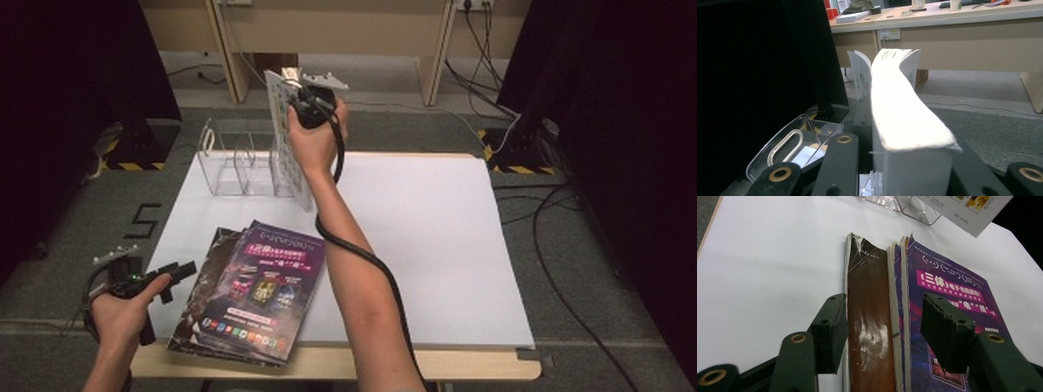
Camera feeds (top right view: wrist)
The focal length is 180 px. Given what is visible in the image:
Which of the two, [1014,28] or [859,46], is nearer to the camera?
[1014,28]

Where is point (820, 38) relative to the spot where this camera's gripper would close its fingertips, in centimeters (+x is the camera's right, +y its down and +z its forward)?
(-33.9, -41.1, 107.8)

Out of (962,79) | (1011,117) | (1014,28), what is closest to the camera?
(1014,28)

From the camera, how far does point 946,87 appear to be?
1.773 m

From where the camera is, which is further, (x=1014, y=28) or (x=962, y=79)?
(x=962, y=79)

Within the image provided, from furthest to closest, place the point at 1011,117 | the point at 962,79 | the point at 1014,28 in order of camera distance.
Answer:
the point at 962,79
the point at 1011,117
the point at 1014,28

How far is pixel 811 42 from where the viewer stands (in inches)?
48.17

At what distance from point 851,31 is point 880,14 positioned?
327mm

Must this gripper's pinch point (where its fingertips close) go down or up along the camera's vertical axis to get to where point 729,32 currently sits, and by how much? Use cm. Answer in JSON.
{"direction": "up", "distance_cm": 36.3}

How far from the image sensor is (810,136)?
1.197 feet

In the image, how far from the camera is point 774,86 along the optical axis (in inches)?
49.28

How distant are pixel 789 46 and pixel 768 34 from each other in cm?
16.7

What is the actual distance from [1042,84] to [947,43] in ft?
2.427

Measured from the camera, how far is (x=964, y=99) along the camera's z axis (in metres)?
1.568

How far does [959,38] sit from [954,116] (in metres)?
0.594

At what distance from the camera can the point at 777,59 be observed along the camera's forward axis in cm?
122.9

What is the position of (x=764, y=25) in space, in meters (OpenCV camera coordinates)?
(-0.666, -0.458, 1.114)

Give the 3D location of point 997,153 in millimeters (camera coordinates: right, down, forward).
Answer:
(793, 340, 1091)

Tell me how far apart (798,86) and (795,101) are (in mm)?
122

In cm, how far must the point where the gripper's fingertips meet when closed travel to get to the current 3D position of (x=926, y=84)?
187.1

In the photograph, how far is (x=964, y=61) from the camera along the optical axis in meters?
1.299

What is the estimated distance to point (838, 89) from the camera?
1433 mm

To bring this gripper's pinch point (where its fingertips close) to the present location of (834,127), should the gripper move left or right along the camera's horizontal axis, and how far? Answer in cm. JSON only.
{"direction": "left", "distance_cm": 7.6}

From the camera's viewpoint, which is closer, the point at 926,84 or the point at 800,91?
the point at 800,91

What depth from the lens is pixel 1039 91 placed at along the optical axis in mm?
1292

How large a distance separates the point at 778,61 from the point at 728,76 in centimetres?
32.4

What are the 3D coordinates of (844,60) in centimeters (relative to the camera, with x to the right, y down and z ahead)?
(-24.7, -37.0, 172.4)
